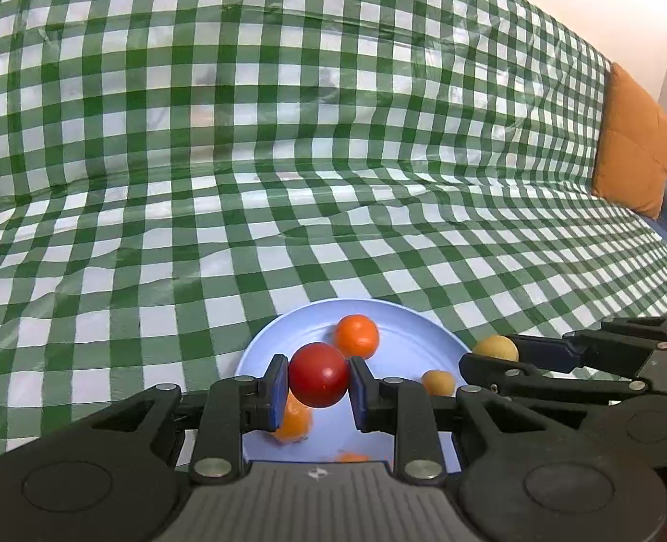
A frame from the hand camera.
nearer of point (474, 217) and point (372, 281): point (372, 281)
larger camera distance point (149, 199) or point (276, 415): point (149, 199)
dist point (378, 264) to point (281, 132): 25.0 cm
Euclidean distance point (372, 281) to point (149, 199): 29.4 cm
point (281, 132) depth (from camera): 48.8 cm
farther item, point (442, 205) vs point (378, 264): point (442, 205)
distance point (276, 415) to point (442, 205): 47.0 cm
